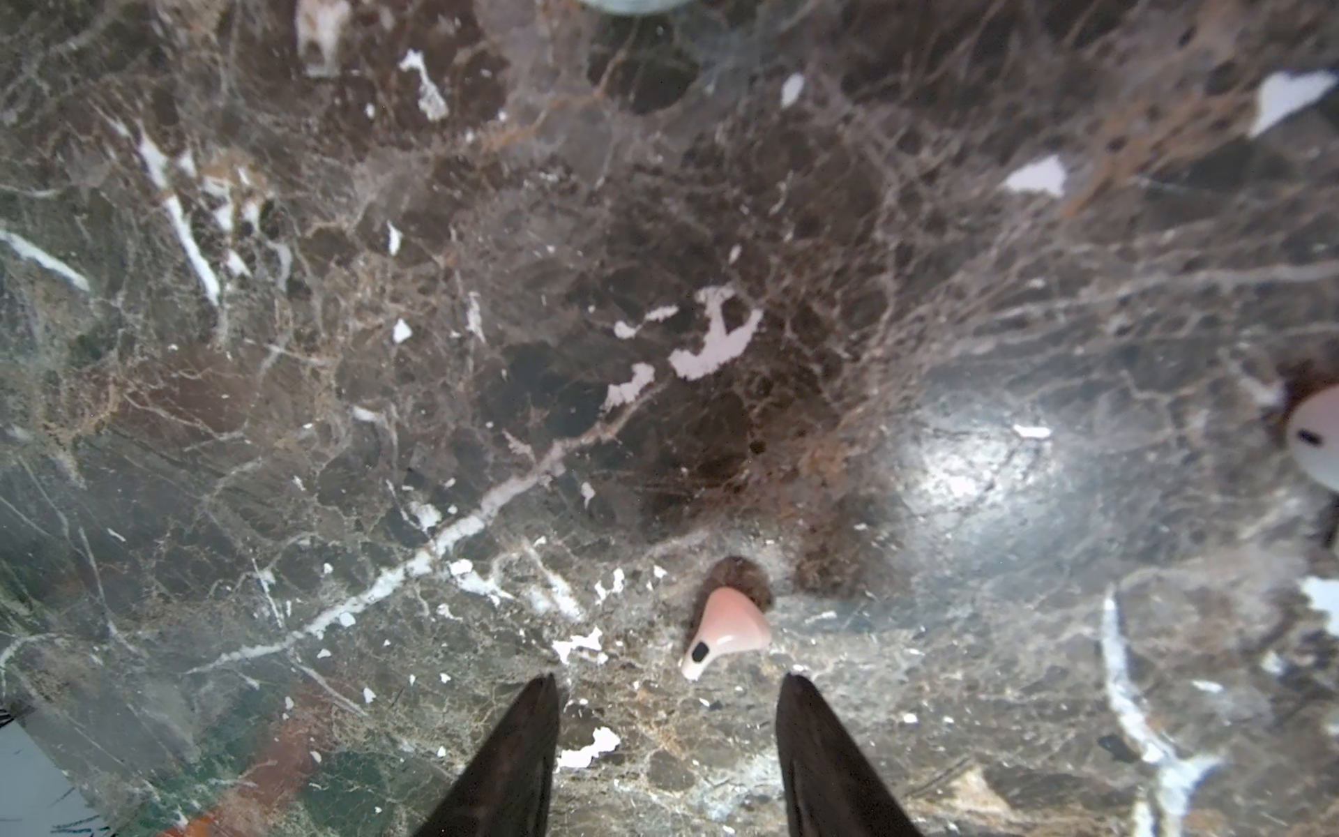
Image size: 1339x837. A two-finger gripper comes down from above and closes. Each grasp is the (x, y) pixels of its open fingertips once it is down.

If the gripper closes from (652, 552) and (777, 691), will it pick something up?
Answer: Yes

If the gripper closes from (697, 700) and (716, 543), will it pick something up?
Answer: No

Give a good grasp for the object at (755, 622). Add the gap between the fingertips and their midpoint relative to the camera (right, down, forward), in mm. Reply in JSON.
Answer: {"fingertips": [[662, 568], [762, 679]], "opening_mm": 38, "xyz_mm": [12, 45, 119]}

